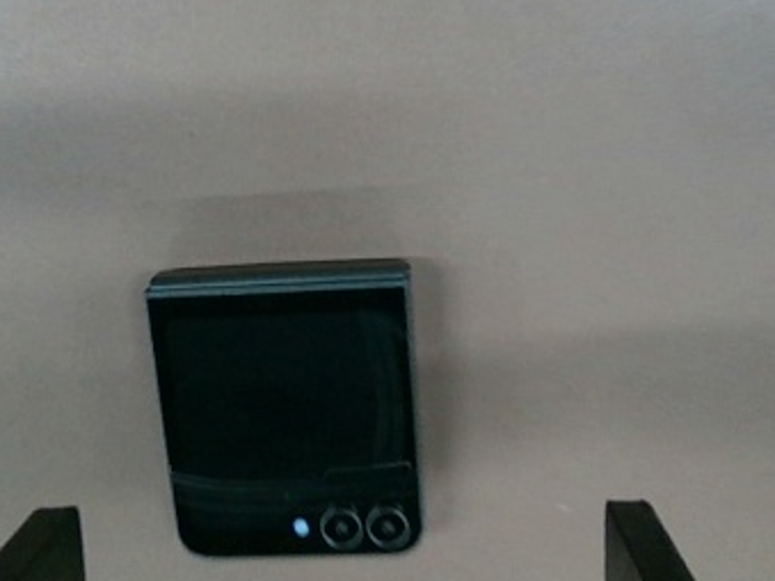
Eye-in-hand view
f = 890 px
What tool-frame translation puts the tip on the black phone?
left by 0.020 meters, up by 0.009 meters, forward by 0.070 meters
